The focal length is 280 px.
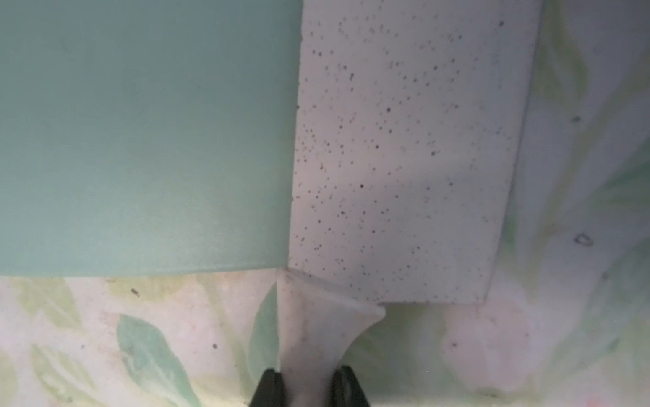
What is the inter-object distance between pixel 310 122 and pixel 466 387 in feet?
0.357

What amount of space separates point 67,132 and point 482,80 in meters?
0.131

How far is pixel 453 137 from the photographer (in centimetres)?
9.2

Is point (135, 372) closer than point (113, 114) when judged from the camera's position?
No

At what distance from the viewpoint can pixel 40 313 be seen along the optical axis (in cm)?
9.9

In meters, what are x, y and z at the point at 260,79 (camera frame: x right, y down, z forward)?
(-0.020, -0.035, 0.086)

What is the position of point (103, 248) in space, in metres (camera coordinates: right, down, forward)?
(-0.079, 0.015, 0.092)

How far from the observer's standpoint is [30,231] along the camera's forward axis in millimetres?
89

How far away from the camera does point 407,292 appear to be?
10.0 cm

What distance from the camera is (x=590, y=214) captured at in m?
0.103

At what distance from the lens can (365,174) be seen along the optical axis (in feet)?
0.299

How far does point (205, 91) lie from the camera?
3.35 inches

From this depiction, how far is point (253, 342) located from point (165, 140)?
7.5 cm

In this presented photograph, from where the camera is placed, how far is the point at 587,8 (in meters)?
0.092

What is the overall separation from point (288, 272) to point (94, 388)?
9.8 centimetres

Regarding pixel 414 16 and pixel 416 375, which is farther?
pixel 416 375

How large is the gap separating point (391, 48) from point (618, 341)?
0.125 metres

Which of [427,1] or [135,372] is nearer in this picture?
[427,1]

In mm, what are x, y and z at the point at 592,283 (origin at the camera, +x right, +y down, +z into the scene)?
(91, 26, 107)

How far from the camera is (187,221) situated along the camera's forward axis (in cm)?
9.2

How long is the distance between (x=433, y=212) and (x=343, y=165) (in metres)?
0.033
